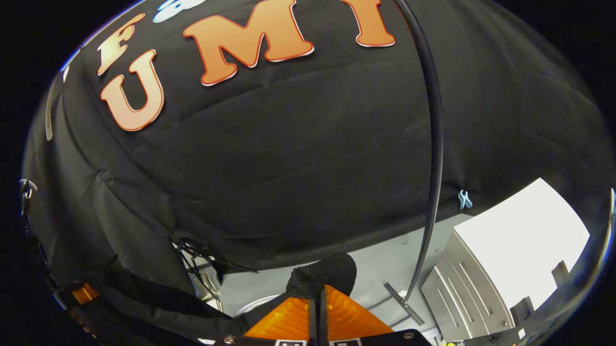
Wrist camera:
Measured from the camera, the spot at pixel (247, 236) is 968 millimetres away.
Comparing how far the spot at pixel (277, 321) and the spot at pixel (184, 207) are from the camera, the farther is the spot at pixel (184, 207).
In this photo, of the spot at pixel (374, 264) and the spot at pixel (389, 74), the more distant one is the spot at pixel (374, 264).
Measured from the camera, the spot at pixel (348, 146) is 764 millimetres away.
